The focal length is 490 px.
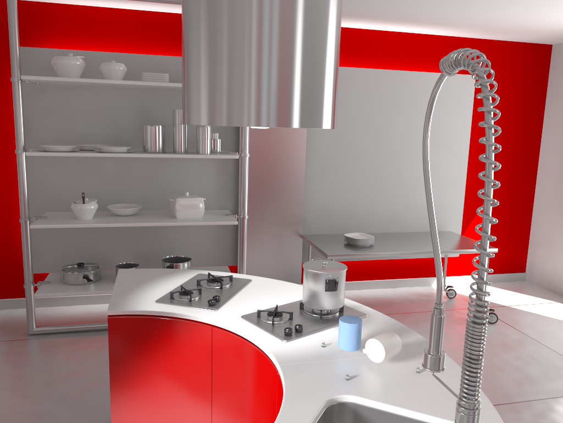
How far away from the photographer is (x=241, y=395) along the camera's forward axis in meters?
1.91

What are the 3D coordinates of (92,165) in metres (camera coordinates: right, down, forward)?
(-1.55, -0.38, 4.00)

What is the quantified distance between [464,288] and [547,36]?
266 centimetres

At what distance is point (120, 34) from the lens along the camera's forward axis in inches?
164

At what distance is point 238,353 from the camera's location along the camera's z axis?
189 cm

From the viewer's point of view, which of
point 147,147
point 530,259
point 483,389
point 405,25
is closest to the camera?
point 483,389

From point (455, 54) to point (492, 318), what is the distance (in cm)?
393

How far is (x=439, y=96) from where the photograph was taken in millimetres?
4643

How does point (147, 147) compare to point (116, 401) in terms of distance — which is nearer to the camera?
point (116, 401)

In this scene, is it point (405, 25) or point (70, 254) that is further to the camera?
point (405, 25)

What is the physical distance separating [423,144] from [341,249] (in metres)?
3.03

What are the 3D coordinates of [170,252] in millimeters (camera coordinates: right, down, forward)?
(-973, 360, 4282)

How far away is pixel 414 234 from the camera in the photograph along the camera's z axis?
464 centimetres

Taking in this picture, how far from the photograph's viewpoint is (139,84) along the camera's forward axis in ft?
11.3

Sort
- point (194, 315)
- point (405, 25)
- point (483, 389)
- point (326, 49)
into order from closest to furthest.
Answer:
point (326, 49)
point (194, 315)
point (483, 389)
point (405, 25)

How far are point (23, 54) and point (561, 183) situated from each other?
516 cm

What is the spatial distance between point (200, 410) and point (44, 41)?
134 inches

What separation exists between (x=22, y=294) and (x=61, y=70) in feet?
6.84

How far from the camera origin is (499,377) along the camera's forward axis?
3361 millimetres

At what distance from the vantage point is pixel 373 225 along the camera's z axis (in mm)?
4712

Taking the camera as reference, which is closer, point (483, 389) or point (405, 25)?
point (483, 389)

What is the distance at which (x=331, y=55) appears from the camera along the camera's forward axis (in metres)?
1.86

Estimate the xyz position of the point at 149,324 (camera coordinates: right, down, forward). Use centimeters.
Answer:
(-56, 47, 206)
